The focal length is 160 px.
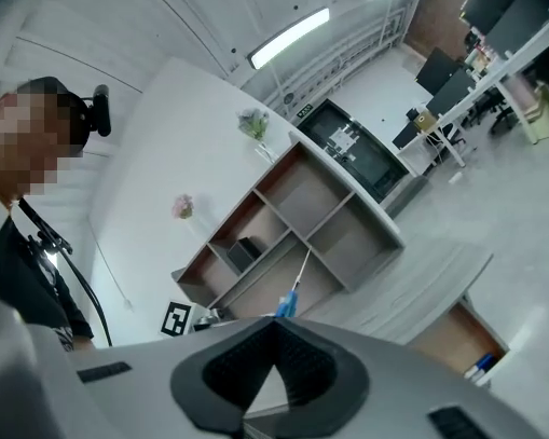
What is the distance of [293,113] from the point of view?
9.842ft

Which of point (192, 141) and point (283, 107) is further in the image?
point (283, 107)

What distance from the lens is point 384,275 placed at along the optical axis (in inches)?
17.10

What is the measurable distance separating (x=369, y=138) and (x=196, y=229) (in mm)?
3836

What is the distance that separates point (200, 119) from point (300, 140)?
2.187 feet

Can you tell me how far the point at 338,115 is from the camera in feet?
10.567

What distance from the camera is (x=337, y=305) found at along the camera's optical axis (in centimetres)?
51.2

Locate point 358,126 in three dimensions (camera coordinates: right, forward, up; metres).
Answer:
(1.818, 3.122, 2.056)

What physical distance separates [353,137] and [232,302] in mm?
3817

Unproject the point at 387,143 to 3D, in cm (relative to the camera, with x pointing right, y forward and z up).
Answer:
(229.5, 282.2, 158.7)

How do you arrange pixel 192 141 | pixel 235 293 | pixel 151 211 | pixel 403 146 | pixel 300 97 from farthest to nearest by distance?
pixel 300 97 > pixel 403 146 > pixel 151 211 > pixel 192 141 > pixel 235 293

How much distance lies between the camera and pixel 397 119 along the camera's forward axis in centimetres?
267.2

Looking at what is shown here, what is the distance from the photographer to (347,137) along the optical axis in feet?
10.576

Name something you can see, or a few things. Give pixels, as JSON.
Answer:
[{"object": "scissors", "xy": [289, 301]}, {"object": "drawer", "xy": [464, 343]}]

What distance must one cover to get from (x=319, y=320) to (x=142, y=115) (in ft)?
5.863

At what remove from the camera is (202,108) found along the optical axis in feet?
2.707

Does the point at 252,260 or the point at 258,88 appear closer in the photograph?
the point at 252,260

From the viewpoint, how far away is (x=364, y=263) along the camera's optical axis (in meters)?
0.602
